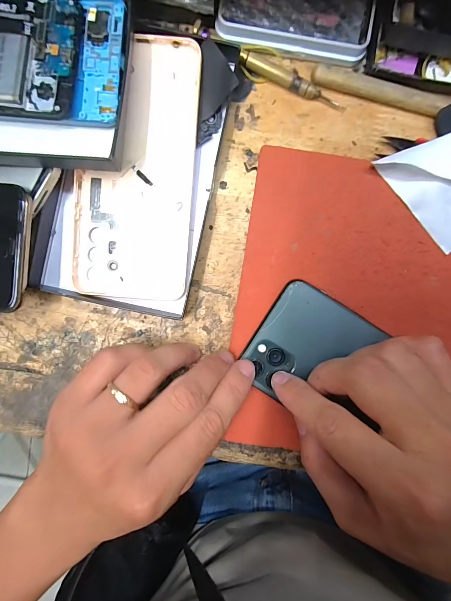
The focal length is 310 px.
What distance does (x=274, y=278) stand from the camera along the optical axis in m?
0.205

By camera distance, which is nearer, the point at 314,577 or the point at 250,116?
the point at 250,116

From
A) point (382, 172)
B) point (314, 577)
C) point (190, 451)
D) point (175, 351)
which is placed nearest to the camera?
point (190, 451)

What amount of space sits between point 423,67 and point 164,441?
280mm

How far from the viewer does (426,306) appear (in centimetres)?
20.7

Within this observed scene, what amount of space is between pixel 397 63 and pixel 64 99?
211mm

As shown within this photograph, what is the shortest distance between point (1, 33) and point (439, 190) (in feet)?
0.895

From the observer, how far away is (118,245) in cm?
20.5

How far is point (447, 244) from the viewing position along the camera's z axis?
0.205 meters

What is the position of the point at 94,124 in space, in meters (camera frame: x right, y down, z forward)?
(-0.076, -0.102, 0.177)

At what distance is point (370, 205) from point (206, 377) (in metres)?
0.154

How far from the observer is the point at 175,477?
5.86 inches

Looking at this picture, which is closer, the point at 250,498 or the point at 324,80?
the point at 324,80

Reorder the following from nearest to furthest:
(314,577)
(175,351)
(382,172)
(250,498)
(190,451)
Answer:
(190,451)
(175,351)
(382,172)
(314,577)
(250,498)

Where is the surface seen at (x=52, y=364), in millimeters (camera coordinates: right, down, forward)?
(-119, 44, 210)

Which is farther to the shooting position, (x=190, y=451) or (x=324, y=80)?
(x=324, y=80)

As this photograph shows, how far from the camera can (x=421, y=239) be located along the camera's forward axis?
0.675 ft

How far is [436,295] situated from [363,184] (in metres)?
0.090

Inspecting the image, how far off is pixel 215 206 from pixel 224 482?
337 mm

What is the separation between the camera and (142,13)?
19.5cm

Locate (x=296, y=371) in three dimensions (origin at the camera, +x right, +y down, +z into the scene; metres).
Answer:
(0.046, 0.046, 0.197)

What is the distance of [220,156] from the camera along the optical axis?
0.207 meters

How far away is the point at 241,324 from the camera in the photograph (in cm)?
20.5
